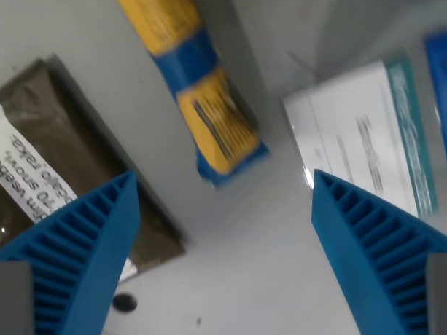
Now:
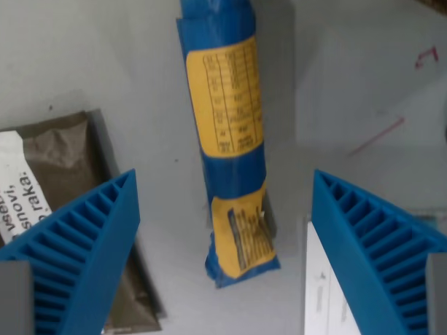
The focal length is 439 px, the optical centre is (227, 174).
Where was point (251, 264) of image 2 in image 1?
[236, 153]
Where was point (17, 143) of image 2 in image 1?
out of view
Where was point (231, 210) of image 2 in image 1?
[195, 102]
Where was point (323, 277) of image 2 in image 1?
[318, 153]
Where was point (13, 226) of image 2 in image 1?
[23, 191]
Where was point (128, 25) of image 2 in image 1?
out of view
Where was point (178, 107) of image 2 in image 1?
[121, 26]
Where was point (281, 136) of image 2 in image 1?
[227, 21]
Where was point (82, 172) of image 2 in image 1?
[59, 117]
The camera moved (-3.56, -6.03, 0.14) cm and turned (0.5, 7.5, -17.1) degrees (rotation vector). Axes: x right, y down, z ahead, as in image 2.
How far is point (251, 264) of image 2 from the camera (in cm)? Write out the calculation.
In image 1: (236, 153)
Lens distortion: small
With the camera's turn undone = (236, 153) rotated by (-0.5, -7.5, 17.1) degrees = (184, 152)
Shift in y = 152 - 264 = -112 px
Pixels from centre = 152 - 174 = -22 px
Depth = (focal length * move down - pixels from centre * move ahead) / shift = (439 * (-6.03) - (-22) * 0.14) / (-112) = (-2647.17 - (-3.08)) / (-112) = -2644.09 / (-112) = 23.6 cm
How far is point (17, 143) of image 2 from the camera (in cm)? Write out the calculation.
In image 1: out of view, so can't triangulate
Estimated depth ≈ 23.4 cm
